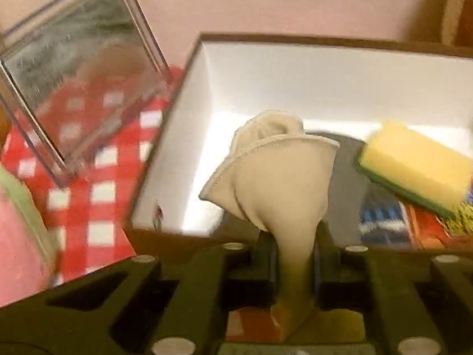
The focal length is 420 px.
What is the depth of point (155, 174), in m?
0.317
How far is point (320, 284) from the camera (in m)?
0.095
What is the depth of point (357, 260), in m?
0.100
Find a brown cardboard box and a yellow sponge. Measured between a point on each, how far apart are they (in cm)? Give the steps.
Brown cardboard box: pixel (464, 98), depth: about 47.1 cm
Yellow sponge: pixel (420, 168), depth: about 39.7 cm
Difference across the image: about 10.9 cm
Depth difference = 47.1 - 39.7 = 7.4 cm
Total distance = sqrt(difference across the image^2 + depth difference^2) = sqrt(10.9^2 + 7.4^2) = 13.2 cm
